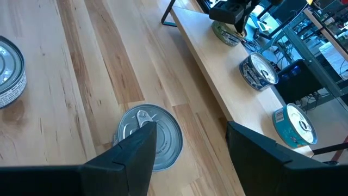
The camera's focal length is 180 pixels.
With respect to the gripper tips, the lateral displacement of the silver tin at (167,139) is 0.9 in left.
